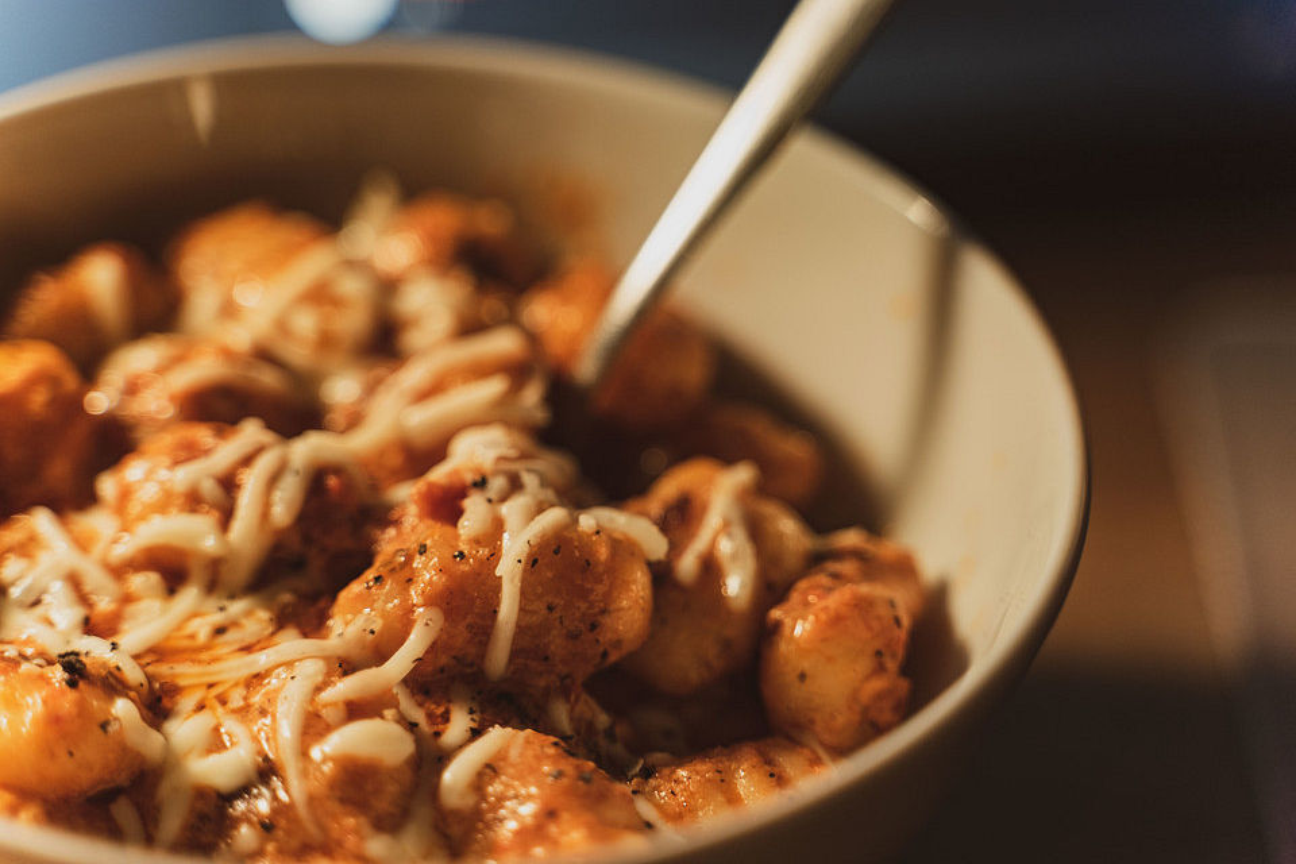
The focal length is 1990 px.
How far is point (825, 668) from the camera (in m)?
0.215
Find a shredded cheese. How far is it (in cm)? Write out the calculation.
Pixel: (293, 733)
Edges: (299, 663), (307, 829)
Span in pixels = √((307 - 299)² + (829 - 663)²) = 166 px
True span ≈ 1.6 cm
Depth = focal length × true span / span in pixels = 1990 × 1.6 / 166 = 19.2 cm
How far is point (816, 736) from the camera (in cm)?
21.7
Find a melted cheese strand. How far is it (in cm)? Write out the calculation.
Pixel: (267, 656)
Edges: (154, 672), (373, 624)
Span in pixels = √((373 - 154)² + (672 - 624)²) = 224 px
True span ≈ 2.3 cm
Depth = focal length × true span / span in pixels = 1990 × 2.3 / 224 = 20.4 cm
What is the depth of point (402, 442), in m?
0.241
